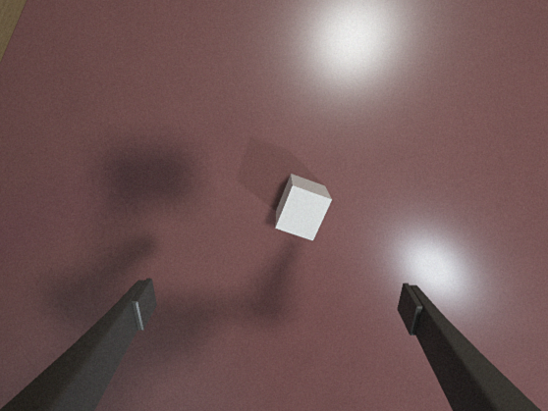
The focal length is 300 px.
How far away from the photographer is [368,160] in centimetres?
24.5

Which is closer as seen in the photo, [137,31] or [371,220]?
[137,31]

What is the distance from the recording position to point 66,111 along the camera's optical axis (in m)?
0.236

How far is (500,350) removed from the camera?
0.313 metres

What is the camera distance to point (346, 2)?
0.207 metres

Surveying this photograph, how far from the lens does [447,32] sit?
0.212 metres

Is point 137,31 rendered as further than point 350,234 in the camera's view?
No

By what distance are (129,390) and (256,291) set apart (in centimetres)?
20.0

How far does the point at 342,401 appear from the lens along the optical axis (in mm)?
343

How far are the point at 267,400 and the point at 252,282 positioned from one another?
161 mm

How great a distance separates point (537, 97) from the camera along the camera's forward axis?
22.6cm

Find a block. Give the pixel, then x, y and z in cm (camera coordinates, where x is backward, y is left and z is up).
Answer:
[301, 207], at (-22.4, -2.1, -0.2)

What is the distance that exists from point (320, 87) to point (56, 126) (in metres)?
0.207

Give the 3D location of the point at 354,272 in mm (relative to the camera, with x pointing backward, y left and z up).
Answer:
(-282, -76, -63)

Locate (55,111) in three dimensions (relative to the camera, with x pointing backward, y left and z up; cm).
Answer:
(-23.6, 16.8, 7.2)

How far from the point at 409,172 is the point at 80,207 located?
0.922 ft

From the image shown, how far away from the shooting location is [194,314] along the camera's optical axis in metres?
0.303
